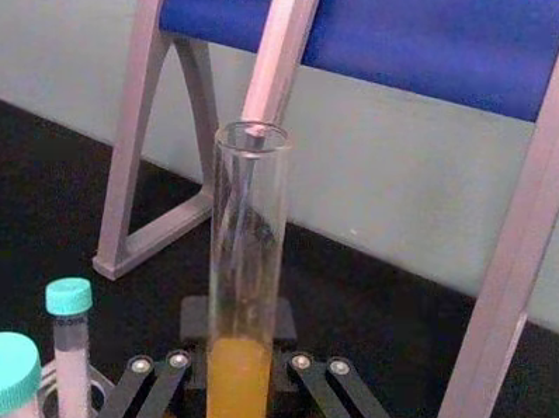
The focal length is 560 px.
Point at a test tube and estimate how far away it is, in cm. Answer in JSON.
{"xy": [239, 399], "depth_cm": 13.4}
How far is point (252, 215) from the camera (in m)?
0.115
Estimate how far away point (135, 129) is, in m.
0.424
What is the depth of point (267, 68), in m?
0.325
